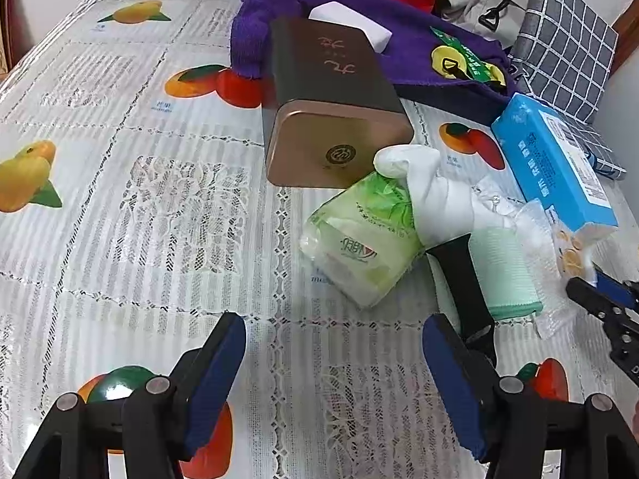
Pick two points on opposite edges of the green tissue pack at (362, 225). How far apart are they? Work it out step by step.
Physical size ≈ 5.6 cm
Edges: (334, 196), (406, 271)
Apparent size = √((406 − 334)² + (271 − 196)²) = 104 px
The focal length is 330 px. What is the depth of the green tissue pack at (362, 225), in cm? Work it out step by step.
Distance from the camera = focal length × physical size ÷ apparent size = 330 × 5.6 ÷ 104 = 17.8 cm
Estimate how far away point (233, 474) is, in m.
0.12
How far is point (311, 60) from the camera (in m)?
0.19
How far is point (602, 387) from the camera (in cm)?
20.8
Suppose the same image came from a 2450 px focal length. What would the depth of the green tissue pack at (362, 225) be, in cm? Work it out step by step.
Distance from the camera = focal length × physical size ÷ apparent size = 2450 × 5.6 ÷ 104 = 131.9 cm
